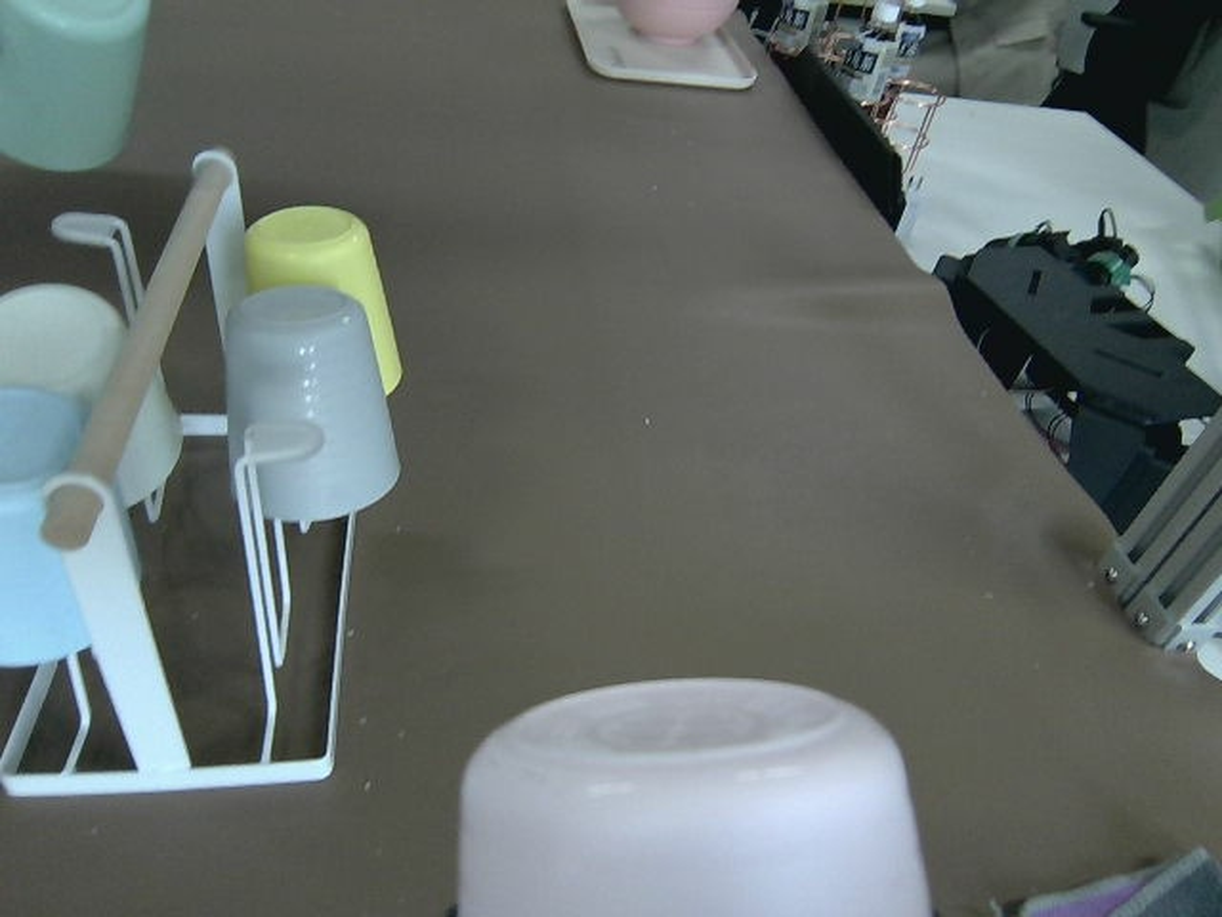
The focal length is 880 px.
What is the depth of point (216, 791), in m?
0.377
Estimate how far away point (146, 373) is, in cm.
31.5
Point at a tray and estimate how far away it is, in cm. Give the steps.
Location: (715, 62)
Edge pixels: (579, 36), (741, 52)
Size in the image = sqrt((741 - 579)^2 + (52 - 36)^2) = 163 px
True size ≈ 22.1 cm
Depth = focal length * true size / size in the image = 880 * 22.1 / 163 = 119.3 cm
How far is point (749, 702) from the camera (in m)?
0.111
